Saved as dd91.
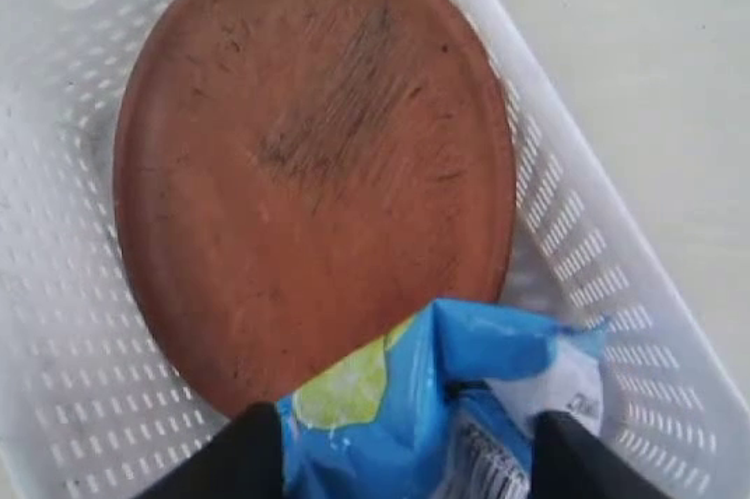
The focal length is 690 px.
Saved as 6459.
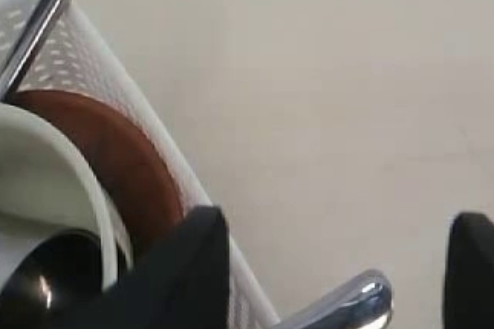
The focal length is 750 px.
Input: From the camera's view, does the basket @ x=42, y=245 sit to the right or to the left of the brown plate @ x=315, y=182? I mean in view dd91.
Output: left
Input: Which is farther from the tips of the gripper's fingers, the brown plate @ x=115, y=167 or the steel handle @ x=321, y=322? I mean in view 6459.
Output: the brown plate
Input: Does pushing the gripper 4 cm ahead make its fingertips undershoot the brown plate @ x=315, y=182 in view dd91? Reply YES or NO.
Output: YES
